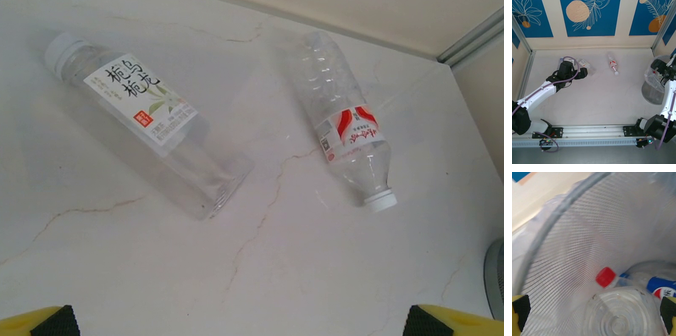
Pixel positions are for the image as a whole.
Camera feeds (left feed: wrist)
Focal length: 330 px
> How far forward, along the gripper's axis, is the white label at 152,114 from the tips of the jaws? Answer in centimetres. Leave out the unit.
20.3
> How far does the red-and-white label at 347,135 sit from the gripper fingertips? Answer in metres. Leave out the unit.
0.318
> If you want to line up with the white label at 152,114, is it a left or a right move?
left
